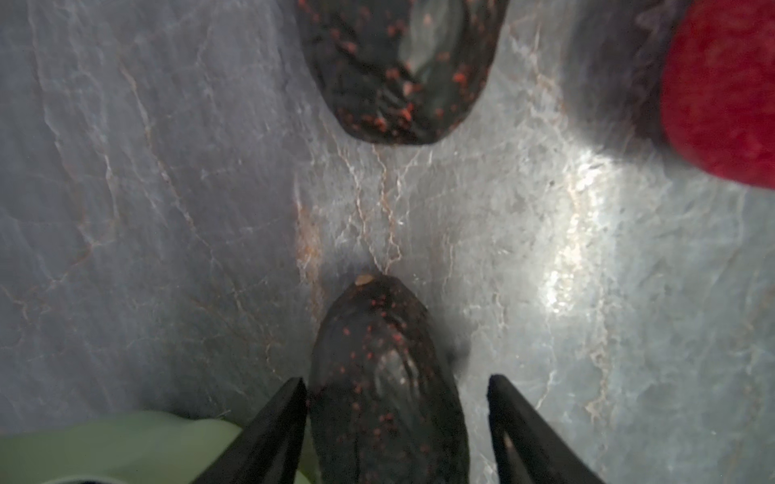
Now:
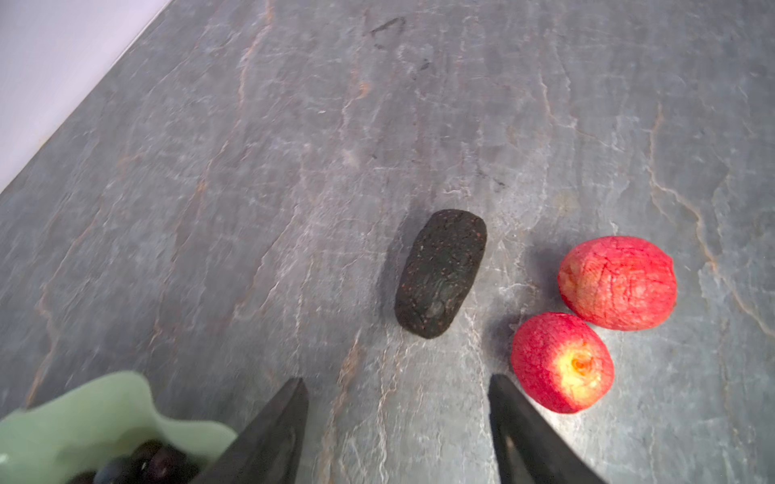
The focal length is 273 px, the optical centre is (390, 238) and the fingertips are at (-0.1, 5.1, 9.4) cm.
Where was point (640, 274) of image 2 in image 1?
out of view
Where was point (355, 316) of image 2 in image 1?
[273, 158]
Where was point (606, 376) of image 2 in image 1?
out of view
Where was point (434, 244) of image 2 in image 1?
out of view
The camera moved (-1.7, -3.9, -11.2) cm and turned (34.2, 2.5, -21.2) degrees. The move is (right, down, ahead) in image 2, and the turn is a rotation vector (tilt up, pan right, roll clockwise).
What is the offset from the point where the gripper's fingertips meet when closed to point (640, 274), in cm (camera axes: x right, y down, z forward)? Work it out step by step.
Match in image 1: out of view, so can't triangulate
Estimated depth ≈ 14.9 cm
Right of the camera ≈ 13.7 cm
Down from the camera ≈ 1.8 cm
From the fingertips = (right, down, depth) − fingertips = (13.7, 1.8, 14.9) − (-0.1, 5.1, 9.4) = (13.8, -3.3, 5.5) cm
If I closed now, would that point be between the fingertips? no
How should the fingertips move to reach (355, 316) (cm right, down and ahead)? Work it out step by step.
Match in image 1: (273, 158)
Lens distortion: small
With the camera's turn undone = (273, 158) rotated by (-34.2, -2.5, 21.2) degrees = (269, 283)
Parallax in x = 269 − 355 = -86 px
Pixels from centre = 269 − 390 = -121 px
Depth = (focal length × move right − pixels from centre × move ahead) / parallax = (273 × (-1.7) − (-121) × (-11.2)) / (-86) = (-464.1 − 1355.2) / (-86) = -1819.3 / (-86) = 21.2 cm
Right of the camera ≈ -2.8 cm
Down from the camera ≈ 5.6 cm
From the fingertips = (right, down, depth) − fingertips = (-2.8, 5.6, 21.2) − (-0.1, 5.1, 9.4) = (-2.7, 0.5, 11.8) cm
If I closed now, would that point be between the fingertips? no
